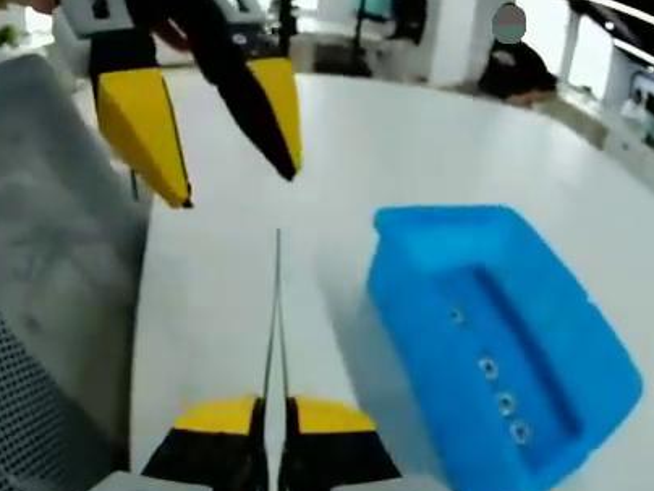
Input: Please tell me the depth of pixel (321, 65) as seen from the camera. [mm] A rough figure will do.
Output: 2384
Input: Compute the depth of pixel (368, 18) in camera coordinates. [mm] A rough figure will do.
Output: 1534
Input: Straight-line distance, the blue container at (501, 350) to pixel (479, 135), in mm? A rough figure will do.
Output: 462
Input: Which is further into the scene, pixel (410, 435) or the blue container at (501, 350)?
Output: blue container at (501, 350)
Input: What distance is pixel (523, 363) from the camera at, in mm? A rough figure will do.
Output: 187
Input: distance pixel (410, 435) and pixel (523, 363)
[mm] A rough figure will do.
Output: 95
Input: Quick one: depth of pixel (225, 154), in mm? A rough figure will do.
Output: 334
